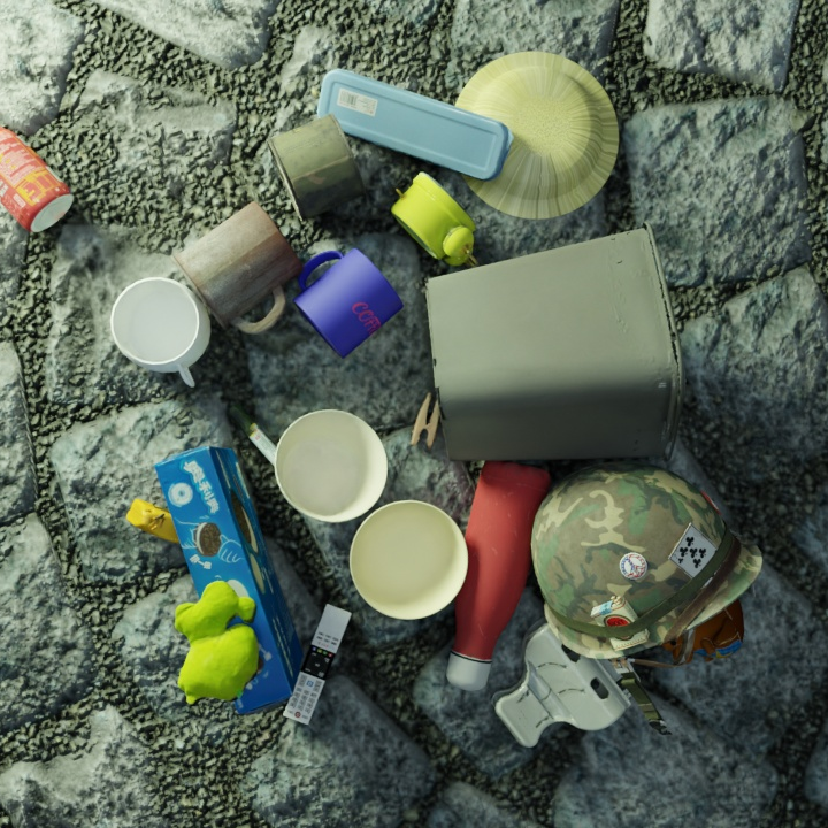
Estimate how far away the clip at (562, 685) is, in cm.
109.6
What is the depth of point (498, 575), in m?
1.056
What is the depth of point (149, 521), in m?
1.063
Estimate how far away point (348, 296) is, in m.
1.059
